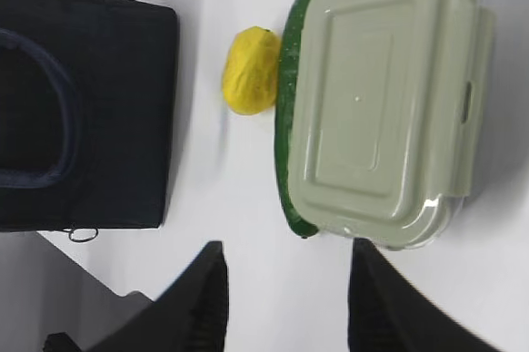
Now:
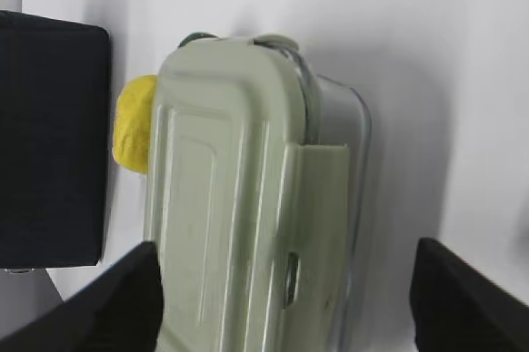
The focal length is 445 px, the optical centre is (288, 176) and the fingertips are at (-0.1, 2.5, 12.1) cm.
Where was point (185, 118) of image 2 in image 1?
[353, 17]
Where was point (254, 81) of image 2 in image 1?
out of view
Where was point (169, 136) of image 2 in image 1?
[333, 36]
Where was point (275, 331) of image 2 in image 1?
[456, 141]
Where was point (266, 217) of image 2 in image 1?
[452, 57]
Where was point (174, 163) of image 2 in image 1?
[337, 56]
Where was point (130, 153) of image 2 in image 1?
[243, 90]
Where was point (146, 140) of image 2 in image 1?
[258, 77]
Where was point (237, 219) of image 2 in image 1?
[425, 66]
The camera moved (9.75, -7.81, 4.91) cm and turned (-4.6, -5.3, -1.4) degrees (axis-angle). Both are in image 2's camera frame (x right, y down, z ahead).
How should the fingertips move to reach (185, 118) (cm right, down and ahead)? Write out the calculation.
Same point in image 1: (353, 17)
Lens distortion: small
With the camera's turn undone = (353, 17) rotated by (4.6, 5.3, 1.4) degrees = (403, -26)
Shift in x = 403 - 185 = 218 px
Pixels from centre = 403 - 288 = 115 px
Depth = (focal length * move right - pixels from centre * move ahead) / shift = (445 * 9.75 - 115 * 4.91) / 218 = (4338.75 - 564.65) / 218 = 3774.1 / 218 = 17.3 cm
Right of the camera = (x - centre x) * depth / focal length = (185 - 288) * 17.3 / 445 = -4.0 cm
Down from the camera = (y - centre y) * depth / focal length = (118 - 176) * 17.3 / 445 = -2.3 cm
From the fingertips = (right, down, depth) - fingertips = (-4.0, -2.3, 17.3) - (-0.1, 2.5, 12.1) = (-3.9, -4.8, 5.2) cm
Between the fingers? no
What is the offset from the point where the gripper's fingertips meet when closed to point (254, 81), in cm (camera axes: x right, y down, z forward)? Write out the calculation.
Same point in image 1: out of view, so can't triangulate
Estimated depth ≈ 14.0 cm
Right of the camera = (x - centre x) * depth / focal length = (254 - 288) * 14.0 / 445 = -1.1 cm
Down from the camera = (y - centre y) * depth / focal length = (81 - 176) * 14.0 / 445 = -3.0 cm
From the fingertips = (right, down, depth) - fingertips = (-1.1, -3.0, 14.0) - (-0.1, 2.5, 12.1) = (-1.0, -5.5, 1.9) cm
Between the fingers? no
